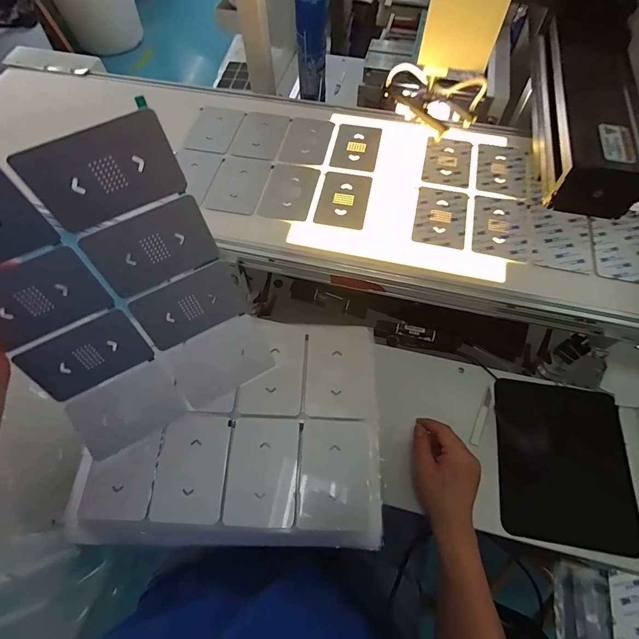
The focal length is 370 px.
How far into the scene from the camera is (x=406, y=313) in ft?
2.073

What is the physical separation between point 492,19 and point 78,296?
60.1cm

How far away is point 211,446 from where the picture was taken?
1.434 feet

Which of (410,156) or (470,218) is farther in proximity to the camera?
(410,156)

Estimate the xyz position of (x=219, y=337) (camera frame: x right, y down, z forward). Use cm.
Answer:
(-12.7, 2.3, 46.2)

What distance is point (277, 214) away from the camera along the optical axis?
54.8 centimetres

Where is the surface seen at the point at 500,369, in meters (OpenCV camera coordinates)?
(0.290, 0.079, 0.587)

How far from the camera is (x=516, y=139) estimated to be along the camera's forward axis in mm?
620

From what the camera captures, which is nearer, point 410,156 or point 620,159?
point 620,159

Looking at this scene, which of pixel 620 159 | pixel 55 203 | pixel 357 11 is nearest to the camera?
pixel 55 203

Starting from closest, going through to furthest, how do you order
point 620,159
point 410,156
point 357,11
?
point 620,159 < point 410,156 < point 357,11

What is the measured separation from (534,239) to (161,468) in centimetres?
57.0

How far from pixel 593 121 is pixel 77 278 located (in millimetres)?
578

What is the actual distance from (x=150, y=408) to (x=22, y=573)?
784mm

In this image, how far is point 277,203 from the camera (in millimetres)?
555

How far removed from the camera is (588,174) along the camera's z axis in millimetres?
394

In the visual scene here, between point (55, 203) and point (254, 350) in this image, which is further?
point (254, 350)

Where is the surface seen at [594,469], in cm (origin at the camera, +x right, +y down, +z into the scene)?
(39.0, 21.2, 51.9)

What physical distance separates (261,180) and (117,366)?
34.3 cm

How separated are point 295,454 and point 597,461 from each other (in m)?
0.438

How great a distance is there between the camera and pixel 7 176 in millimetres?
281

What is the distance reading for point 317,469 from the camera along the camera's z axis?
422 millimetres

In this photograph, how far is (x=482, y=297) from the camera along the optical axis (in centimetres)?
49.4
